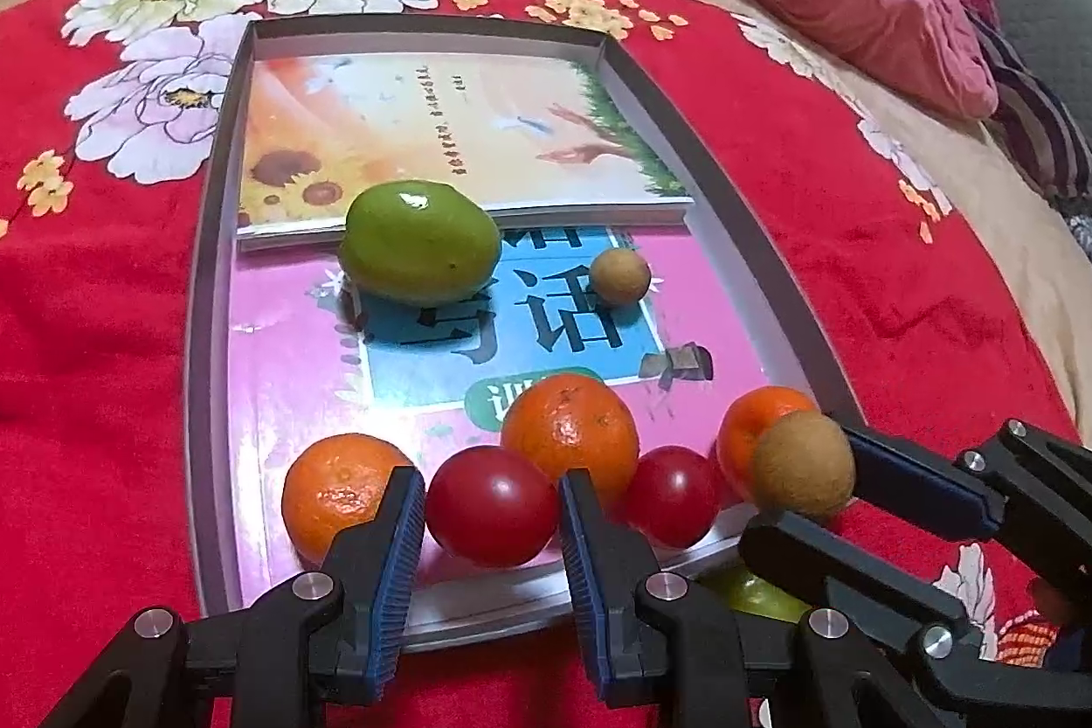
1. If x-coordinates increased from the right edge toward the left edge, would the small brown fruit at [620, 276] have a higher x-coordinate than the green mango?
no
2. If every pixel's x is replaced by the image width minus x, which side of the green mango does the small brown fruit at [620, 276] land on, right or left?
left
3. Which way does the grey tray at [204, 307] travel if it's shoved outward, away from the photo's middle, left or right?
left
